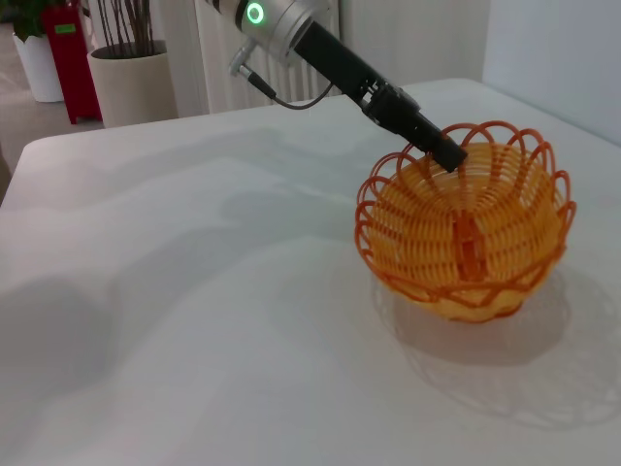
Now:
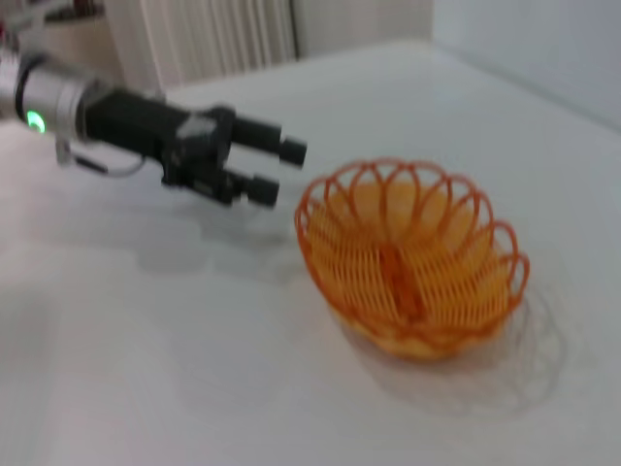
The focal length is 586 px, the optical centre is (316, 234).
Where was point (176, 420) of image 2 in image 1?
[234, 388]
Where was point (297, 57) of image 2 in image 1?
hidden
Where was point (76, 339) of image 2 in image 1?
[141, 314]
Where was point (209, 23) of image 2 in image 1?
[262, 71]
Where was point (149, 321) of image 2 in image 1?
[210, 304]
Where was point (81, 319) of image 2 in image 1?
[146, 299]
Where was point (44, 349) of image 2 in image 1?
[111, 321]
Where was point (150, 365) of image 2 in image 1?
[210, 340]
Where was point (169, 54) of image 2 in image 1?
[223, 97]
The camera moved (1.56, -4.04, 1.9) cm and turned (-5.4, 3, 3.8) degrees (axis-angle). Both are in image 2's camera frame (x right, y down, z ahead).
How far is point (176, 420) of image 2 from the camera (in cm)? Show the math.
Match in image 1: (234, 388)
Lens distortion: small
Corrected for the turn = (234, 388) rotated by (5.4, -3, -3.8) degrees = (213, 337)
Shift in y = 337 − 420 = -83 px
Pixels from centre = 337 − 234 = 103 px
Depth = (focal length × move down − pixels from centre × move ahead) ÷ shift = (586 × (-4.04) − 103 × 1.9) ÷ (-83) = (-2367.44 − 195.7) ÷ (-83) = -2563.14 ÷ (-83) = 30.9 cm
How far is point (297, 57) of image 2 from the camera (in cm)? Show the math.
Match in image 1: hidden, so can't triangulate
Estimated depth ≈ 194.4 cm
